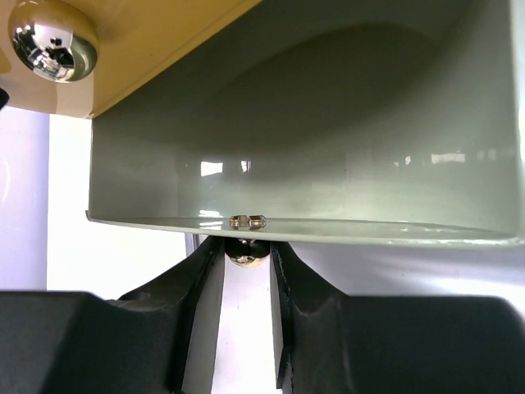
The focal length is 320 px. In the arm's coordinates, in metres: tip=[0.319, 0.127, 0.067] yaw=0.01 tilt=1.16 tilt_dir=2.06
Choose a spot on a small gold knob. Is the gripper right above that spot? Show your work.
Small gold knob: at (53, 37)
Spot straight below the gripper: (319, 235)
Gap right in the picture ~ 0.010 m (measured in the arm's xy plane; from this camera angle, the point appears left of the landing spot)
Gap up in the picture ~ 0.058 m
Picture right, in the arm's axes = (cos(yaw), sin(yaw)) = (cos(0.01), sin(0.01)) = (1.000, 0.010)
Picture up, in the arm's axes = (-sin(yaw), cos(yaw)) = (-0.010, 1.000)
Move = gap right * picture right + gap up * picture up = 0.010 * (1.000, 0.010) + 0.058 * (-0.010, 1.000) = (0.009, 0.058) m
Goal = tip + move = (0.319, 0.127) + (0.009, 0.058) = (0.328, 0.185) m
Distance to move = sqrt(0.009**2 + 0.058**2) = 0.059 m
Lined up (within 0.02 m)? 0.059 >= 0.02, so no
